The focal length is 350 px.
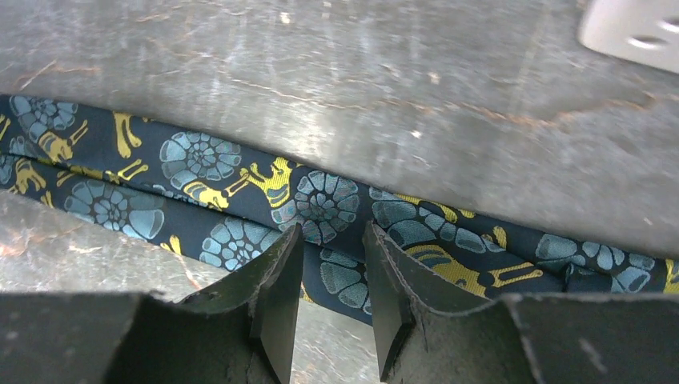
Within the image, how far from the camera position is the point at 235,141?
0.556 feet

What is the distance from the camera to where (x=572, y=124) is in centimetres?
13.2

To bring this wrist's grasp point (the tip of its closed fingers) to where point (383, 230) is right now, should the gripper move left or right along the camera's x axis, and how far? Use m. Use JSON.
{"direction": "right", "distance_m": 0.022}

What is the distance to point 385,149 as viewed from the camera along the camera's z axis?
0.151 m

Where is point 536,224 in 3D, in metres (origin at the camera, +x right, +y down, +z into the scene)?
(0.080, 0.013, 0.138)

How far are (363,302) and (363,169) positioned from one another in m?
0.060

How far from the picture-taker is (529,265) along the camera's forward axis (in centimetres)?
13.5

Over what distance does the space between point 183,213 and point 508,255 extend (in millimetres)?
153

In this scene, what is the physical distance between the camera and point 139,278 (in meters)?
0.194

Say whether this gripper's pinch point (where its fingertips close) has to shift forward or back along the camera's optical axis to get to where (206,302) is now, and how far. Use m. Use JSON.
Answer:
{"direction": "back", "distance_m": 0.079}

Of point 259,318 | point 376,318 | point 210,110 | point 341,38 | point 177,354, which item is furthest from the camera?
point 210,110

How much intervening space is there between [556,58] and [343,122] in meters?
0.087

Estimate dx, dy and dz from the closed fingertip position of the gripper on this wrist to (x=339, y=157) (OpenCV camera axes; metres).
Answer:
(0.003, -0.033, 0.007)

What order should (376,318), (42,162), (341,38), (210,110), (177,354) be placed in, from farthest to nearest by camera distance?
(42,162) → (210,110) → (341,38) → (376,318) → (177,354)

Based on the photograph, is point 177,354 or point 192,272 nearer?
point 177,354

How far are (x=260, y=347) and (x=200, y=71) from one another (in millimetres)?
147

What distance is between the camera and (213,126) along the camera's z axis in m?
0.172

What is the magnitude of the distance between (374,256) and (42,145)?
195mm

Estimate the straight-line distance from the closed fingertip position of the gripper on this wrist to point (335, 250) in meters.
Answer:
0.013

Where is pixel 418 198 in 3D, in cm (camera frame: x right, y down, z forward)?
(3.5, 0.2, 14.9)

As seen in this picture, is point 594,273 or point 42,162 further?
point 42,162

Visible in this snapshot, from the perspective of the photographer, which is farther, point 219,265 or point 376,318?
point 219,265

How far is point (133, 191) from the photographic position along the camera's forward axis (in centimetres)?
18.3

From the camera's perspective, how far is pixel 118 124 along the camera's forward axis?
181 mm

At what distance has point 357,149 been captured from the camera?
6.07 inches

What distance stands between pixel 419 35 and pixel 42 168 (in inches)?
8.45

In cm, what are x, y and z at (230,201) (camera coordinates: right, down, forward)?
(-5.2, 0.4, 16.7)
